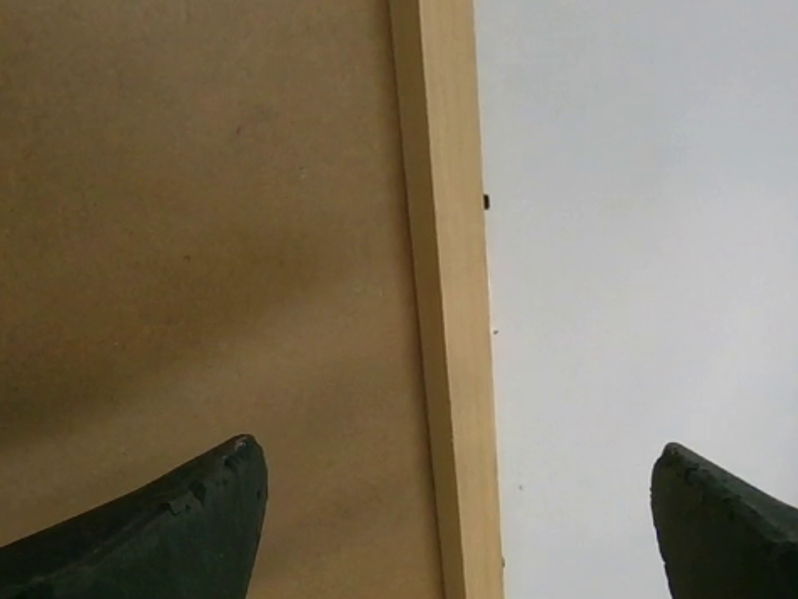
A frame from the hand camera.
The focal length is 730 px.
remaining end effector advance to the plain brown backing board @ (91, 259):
39 millimetres.
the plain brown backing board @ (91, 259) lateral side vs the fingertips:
Left.
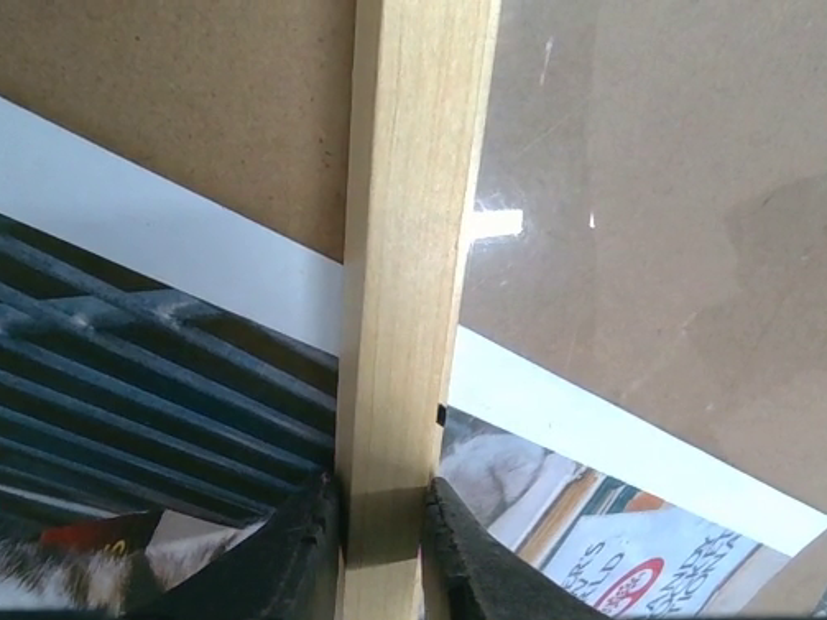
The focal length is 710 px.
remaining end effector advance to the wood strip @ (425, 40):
25 millimetres.
